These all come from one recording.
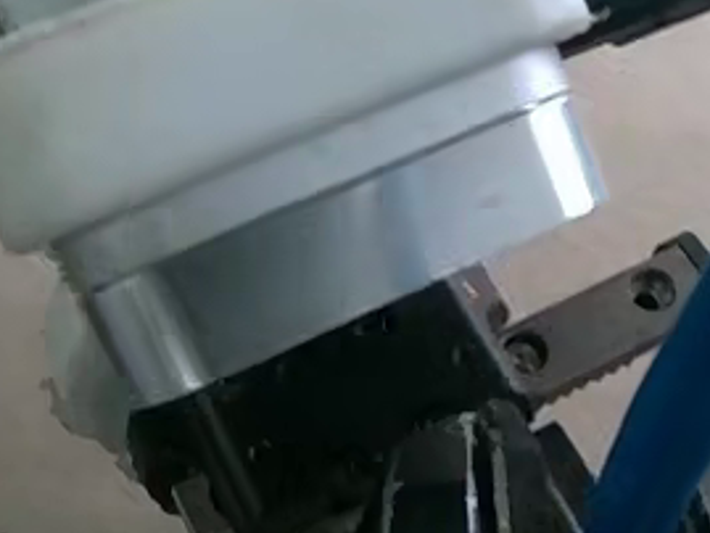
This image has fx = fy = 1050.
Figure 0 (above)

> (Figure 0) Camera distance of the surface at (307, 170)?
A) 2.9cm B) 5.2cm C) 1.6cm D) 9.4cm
D
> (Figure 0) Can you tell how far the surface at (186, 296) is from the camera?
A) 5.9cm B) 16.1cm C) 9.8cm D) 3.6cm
C
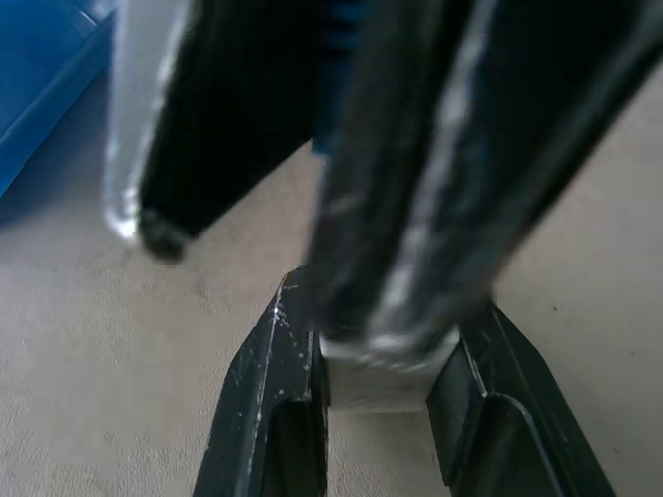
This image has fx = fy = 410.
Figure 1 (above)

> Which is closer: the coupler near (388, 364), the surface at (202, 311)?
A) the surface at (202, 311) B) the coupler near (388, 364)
B
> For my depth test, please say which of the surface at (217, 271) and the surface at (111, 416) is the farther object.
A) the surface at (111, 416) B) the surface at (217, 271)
B
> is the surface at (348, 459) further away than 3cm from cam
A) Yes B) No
A
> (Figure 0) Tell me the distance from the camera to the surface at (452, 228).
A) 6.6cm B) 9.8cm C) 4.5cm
B
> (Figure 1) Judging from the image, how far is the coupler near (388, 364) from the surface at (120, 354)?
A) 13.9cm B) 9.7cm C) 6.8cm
C
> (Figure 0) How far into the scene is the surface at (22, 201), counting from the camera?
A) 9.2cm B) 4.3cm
A
